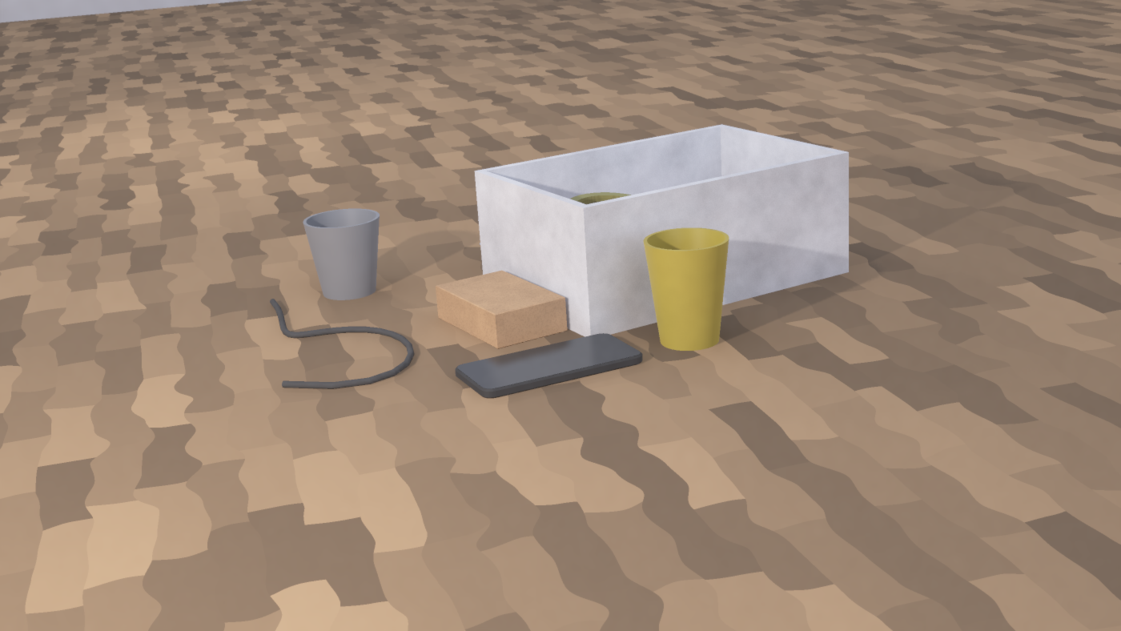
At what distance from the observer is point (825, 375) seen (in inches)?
45.70

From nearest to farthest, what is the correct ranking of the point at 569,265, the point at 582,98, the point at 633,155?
the point at 569,265 → the point at 633,155 → the point at 582,98

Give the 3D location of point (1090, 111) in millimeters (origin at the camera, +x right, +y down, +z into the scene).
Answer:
(763, -293, 2077)

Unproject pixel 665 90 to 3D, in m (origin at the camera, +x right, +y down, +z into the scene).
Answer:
(0.179, -0.382, 2.456)

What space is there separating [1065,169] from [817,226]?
537 millimetres

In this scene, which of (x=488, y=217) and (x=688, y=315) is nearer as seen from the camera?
(x=688, y=315)

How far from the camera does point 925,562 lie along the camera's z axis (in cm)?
86.3

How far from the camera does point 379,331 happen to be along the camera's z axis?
52.06 inches

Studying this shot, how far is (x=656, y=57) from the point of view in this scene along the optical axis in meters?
2.820

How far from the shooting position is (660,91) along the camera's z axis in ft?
8.043

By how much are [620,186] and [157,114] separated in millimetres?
1330

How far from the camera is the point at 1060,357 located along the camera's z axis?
1.167 meters

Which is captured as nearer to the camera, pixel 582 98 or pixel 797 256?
pixel 797 256

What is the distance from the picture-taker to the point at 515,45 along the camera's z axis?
310.4 cm

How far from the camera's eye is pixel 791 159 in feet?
4.742

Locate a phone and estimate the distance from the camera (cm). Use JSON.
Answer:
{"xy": [547, 365], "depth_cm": 119.9}

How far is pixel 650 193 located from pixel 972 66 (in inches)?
55.92

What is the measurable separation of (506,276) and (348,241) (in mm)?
165
